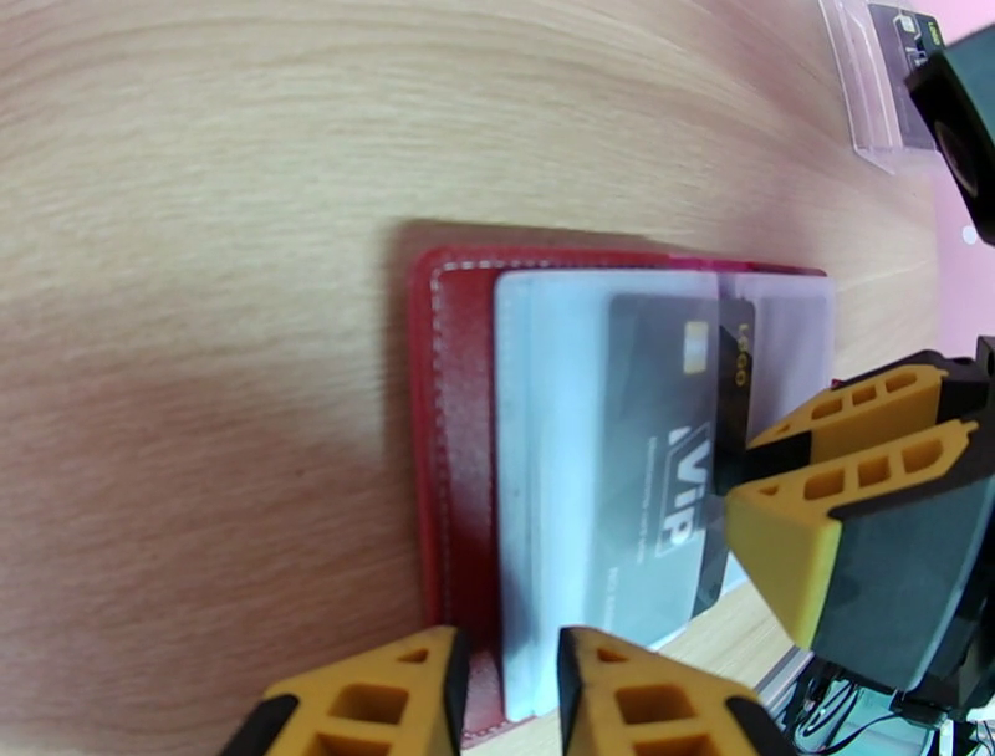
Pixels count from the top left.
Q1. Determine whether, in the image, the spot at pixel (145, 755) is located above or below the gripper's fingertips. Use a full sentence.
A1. The spot at pixel (145, 755) appears below the gripper's fingertips in the image.

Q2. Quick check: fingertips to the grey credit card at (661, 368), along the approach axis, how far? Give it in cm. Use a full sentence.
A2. The fingertips would draw even with the grey credit card at (661, 368) after a forward move of 3.5 cm.

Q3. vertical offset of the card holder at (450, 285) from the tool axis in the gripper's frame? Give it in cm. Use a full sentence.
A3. The up/down move of the end effector in its own frame that lines it up with the card holder at (450, 285) is 6.2 cm up.

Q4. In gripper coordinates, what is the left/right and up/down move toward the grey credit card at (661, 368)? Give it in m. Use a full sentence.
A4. In the end effector's frame, pointing the fingers straight at the grey credit card at (661, 368) calls for a shift of 0.030 m right and 0.041 m up.

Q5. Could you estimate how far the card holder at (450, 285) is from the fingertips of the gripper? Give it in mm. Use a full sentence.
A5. The card holder at (450, 285) sits 66 mm from the gripper's fingertips.

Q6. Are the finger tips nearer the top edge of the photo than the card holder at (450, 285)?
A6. No.

